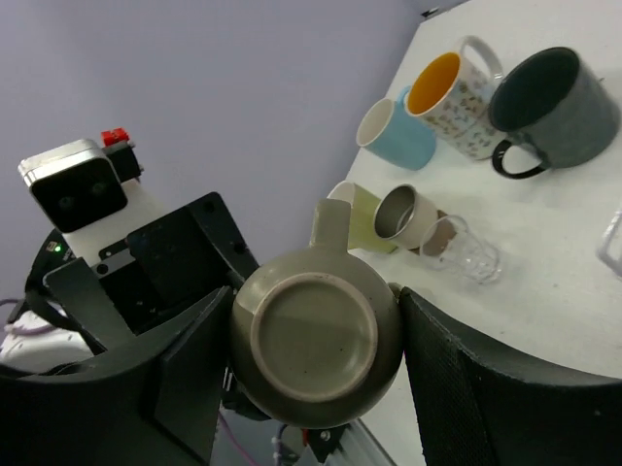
| camera-to-point at (127, 339) distance | 184 mm |
| farther from camera (the point at (520, 439) vs the point at (578, 198)) | the point at (578, 198) |
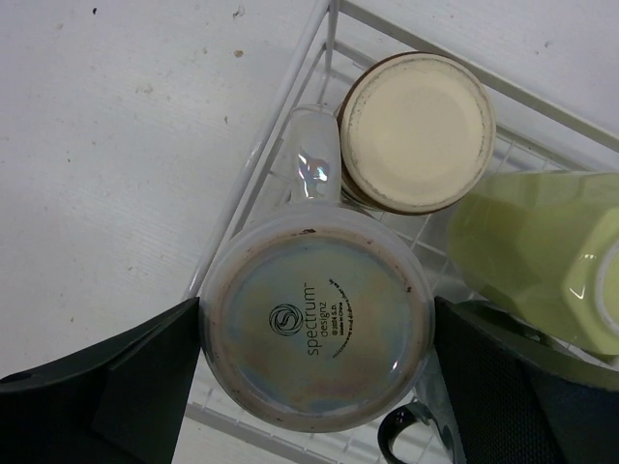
| camera-to-point at (335, 159) distance | 147 mm |
| farther from camera (the point at (399, 79) vs the point at (147, 188)) | the point at (147, 188) |
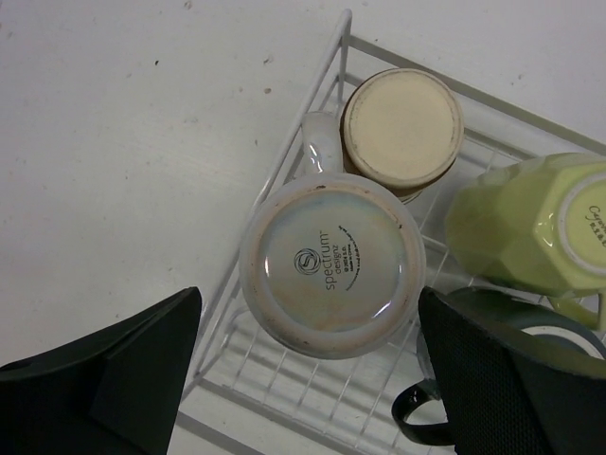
| camera-to-point at (325, 83) distance | 324 mm |
| farther from camera (the point at (399, 411) vs the point at (8, 307)) | the point at (8, 307) |
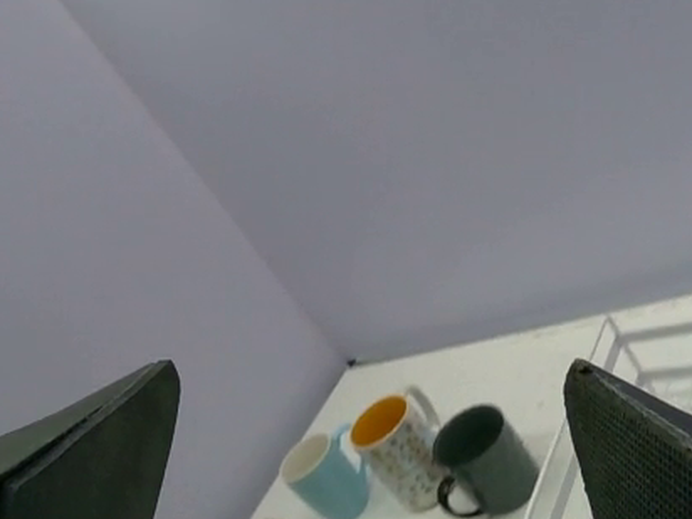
| camera-to-point at (361, 5) distance | 834 mm |
| farther from camera (the point at (627, 415) vs the point at (518, 494)) | the point at (518, 494) |
